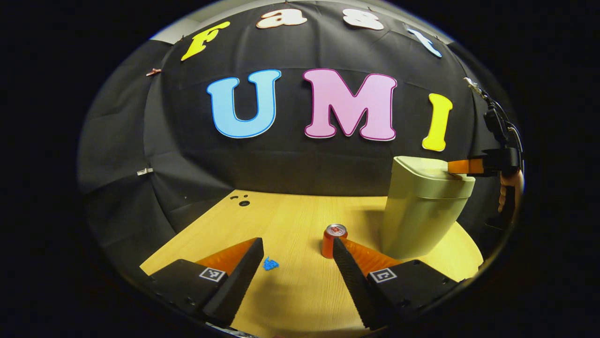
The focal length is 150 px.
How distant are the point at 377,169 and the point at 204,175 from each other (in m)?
0.867

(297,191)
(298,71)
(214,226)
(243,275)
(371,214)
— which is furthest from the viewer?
(297,191)

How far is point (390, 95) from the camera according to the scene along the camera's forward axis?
16.94 inches

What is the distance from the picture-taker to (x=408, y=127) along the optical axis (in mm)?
471

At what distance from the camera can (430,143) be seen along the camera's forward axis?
471 millimetres

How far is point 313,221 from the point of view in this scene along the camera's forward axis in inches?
21.55

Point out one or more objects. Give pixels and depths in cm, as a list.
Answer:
- orange-red pop can (332,234): 33.4 cm
- pale green desktop bin (424,211): 22.0 cm
- small blue crumpled paper (270,264): 33.6 cm
- wooden table (290,216): 58.5 cm

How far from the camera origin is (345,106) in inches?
19.06

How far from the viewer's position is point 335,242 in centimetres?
14.3

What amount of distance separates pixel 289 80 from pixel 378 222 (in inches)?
27.34

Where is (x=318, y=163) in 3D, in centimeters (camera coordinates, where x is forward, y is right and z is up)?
(61.5, 6.5, 4.3)

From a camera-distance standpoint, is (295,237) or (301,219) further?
(301,219)

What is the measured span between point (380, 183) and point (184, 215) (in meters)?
1.044

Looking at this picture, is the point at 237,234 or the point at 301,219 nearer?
the point at 237,234

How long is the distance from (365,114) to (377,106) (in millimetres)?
60

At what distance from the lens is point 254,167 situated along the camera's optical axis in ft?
2.214

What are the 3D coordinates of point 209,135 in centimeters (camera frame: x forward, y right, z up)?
(60.0, -44.3, 20.1)

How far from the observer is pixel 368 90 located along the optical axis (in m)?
0.442
